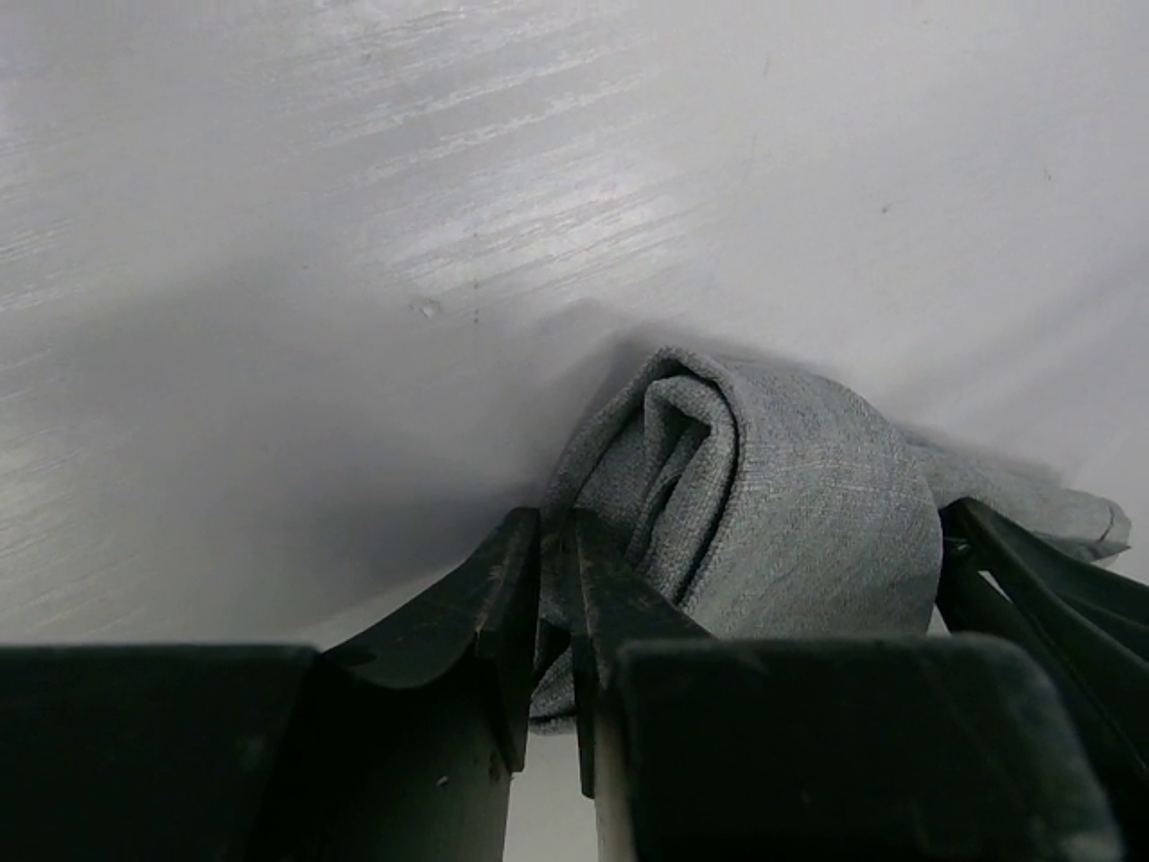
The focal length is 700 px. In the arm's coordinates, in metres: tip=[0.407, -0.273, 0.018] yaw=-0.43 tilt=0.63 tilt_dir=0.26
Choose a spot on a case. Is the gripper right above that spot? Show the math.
Case: at (790, 485)
Spot straight below the gripper: (552, 517)
Error right in the image ≈ 0.038 m
Error up in the image ≈ 0.012 m
Image right, in the arm's axes = (cos(yaw), sin(yaw)) = (cos(-0.43), sin(-0.43)) = (0.909, -0.417)
Image up, in the arm's axes = (-sin(yaw), cos(yaw)) = (0.417, 0.909)
Move = error right · image right + error up · image up = 0.038 · (0.909, -0.417) + 0.012 · (0.417, 0.909) = (0.040, -0.005) m
Goal = tip + move = (0.407, -0.273) + (0.040, -0.005) = (0.447, -0.278) m
Length of the move = √(0.040² + (-0.005)²) = 0.040 m
Lined up (within 0.02 m)? 0.040 ≥ 0.02, so no
